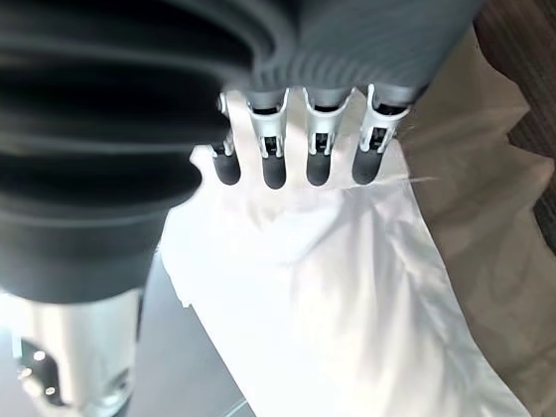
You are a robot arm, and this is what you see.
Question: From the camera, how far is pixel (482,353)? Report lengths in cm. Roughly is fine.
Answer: 30 cm.

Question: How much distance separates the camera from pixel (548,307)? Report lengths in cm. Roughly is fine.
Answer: 34 cm.

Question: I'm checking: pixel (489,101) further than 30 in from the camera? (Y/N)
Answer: N.

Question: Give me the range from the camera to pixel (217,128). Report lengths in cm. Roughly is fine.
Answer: 6 cm.

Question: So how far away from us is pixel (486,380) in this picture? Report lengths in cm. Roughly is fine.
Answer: 29 cm.

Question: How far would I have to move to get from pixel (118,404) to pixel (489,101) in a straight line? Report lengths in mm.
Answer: 438 mm.

